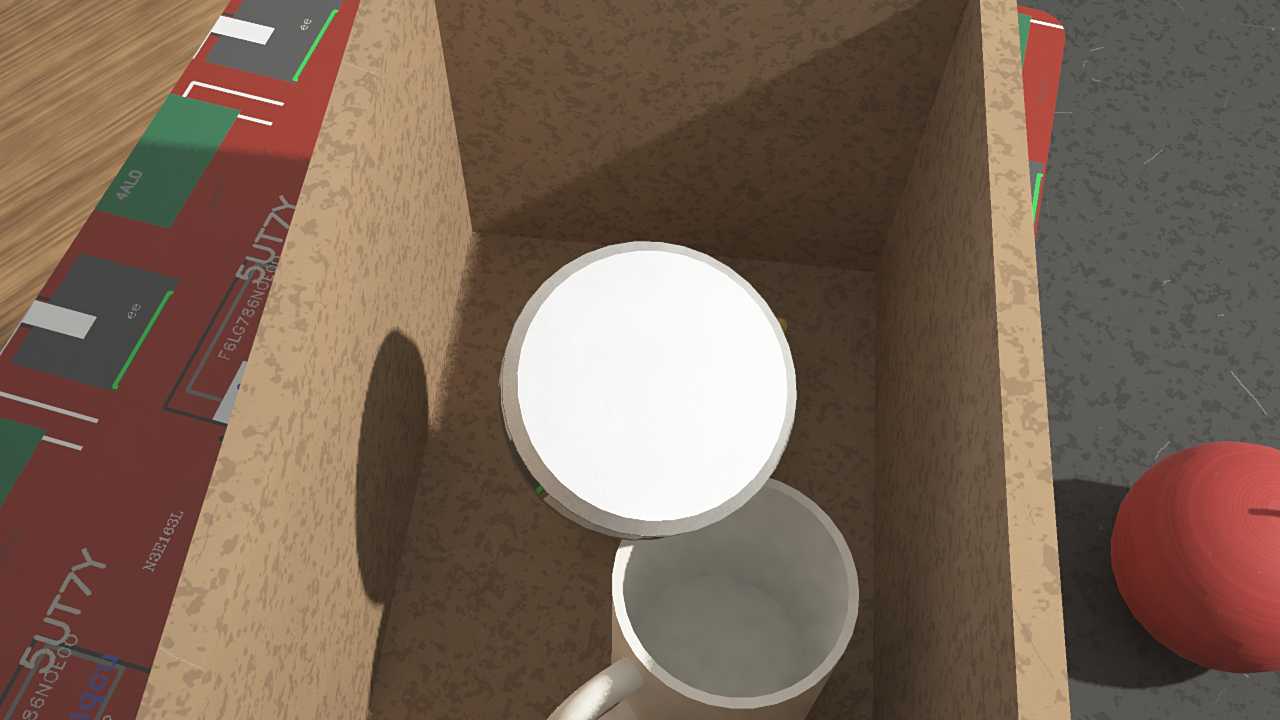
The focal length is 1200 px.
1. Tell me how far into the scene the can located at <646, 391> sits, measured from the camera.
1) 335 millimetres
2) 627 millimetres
1
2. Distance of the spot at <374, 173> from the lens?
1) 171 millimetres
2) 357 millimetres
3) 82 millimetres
2
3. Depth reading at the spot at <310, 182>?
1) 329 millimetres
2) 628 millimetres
1
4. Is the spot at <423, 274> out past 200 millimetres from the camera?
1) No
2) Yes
2
